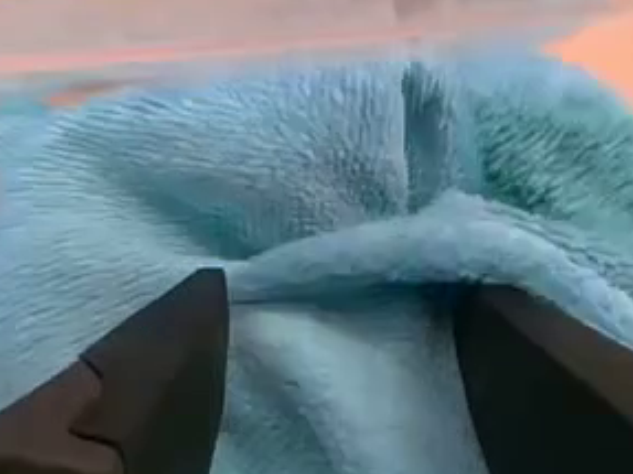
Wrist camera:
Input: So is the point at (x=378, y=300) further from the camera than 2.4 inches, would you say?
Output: yes
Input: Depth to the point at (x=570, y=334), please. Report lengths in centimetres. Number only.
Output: 8.4
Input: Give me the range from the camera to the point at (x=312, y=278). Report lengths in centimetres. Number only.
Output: 11.1
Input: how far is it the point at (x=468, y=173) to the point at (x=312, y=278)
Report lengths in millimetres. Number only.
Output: 34
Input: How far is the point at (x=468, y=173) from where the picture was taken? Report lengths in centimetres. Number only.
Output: 12.4
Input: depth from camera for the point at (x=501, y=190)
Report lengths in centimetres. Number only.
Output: 12.4
